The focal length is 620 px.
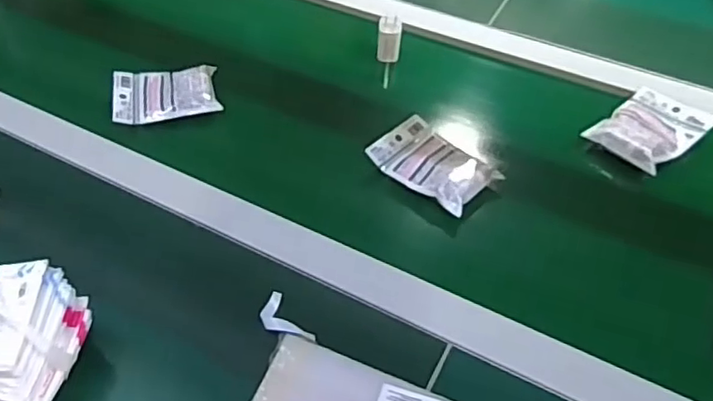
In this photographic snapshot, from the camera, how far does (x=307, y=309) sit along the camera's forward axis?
1.948 ft

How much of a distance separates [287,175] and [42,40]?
1.097 metres

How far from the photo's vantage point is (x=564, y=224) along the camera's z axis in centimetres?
79.0

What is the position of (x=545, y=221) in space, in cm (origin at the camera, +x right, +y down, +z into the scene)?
(23.7, 2.7, 80.3)

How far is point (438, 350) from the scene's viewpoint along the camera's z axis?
570 mm

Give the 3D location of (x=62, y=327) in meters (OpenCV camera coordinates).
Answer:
(-0.252, 0.109, 0.507)

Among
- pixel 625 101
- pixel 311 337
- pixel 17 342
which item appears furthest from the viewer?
pixel 625 101

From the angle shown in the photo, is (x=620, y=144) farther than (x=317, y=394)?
Yes

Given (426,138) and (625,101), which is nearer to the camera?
(426,138)

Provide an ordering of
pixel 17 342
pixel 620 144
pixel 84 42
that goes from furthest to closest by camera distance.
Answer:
1. pixel 84 42
2. pixel 620 144
3. pixel 17 342

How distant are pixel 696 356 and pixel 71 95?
1.588 metres

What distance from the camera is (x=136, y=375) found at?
1.799 feet

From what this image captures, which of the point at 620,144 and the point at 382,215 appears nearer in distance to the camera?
the point at 620,144

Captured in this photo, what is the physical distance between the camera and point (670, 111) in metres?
0.795

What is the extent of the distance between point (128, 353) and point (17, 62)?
1367 mm

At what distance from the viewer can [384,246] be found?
887 mm

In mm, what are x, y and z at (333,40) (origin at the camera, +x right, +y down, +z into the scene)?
(-51, -344, 1341)

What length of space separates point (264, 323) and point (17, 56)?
1.421 metres

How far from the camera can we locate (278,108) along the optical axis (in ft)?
2.875

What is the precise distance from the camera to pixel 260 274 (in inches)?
24.29

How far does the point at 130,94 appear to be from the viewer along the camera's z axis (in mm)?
782

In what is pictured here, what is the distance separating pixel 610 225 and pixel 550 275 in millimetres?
92

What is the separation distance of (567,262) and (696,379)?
0.613 ft
